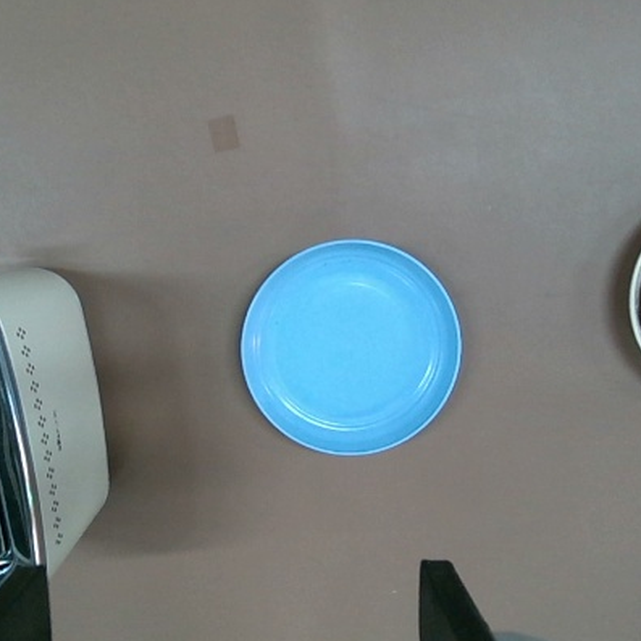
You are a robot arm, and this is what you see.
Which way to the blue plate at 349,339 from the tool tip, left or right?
Relative to the gripper, the blue plate is on the right.
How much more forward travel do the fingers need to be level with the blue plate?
The along-axis distance from the fingertips to the blue plate works out to 42.1 centimetres.
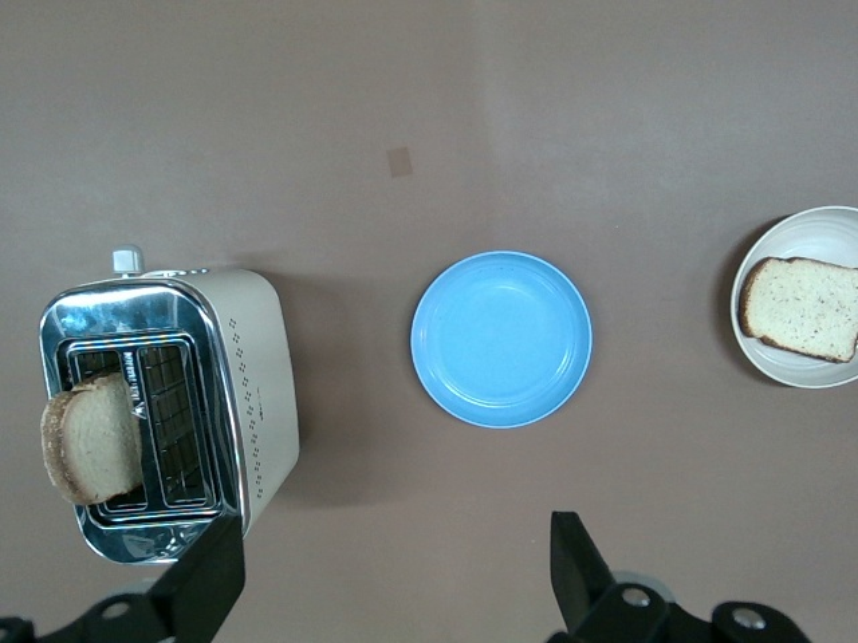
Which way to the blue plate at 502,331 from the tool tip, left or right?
Relative to the gripper, the blue plate is on the right.
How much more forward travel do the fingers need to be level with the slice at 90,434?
The along-axis distance from the fingertips to the slice at 90,434 works out to 23.7 centimetres.
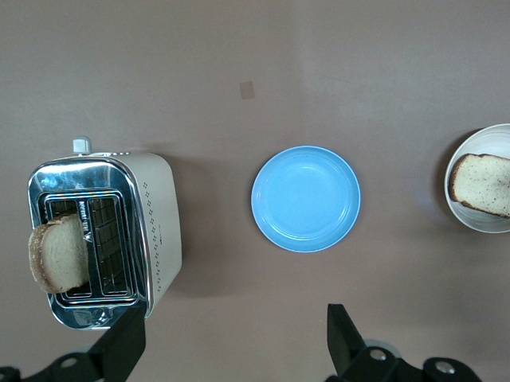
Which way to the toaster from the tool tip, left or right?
Relative to the gripper, the toaster is on the left.
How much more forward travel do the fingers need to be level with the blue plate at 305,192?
The along-axis distance from the fingertips to the blue plate works out to 41.6 centimetres.
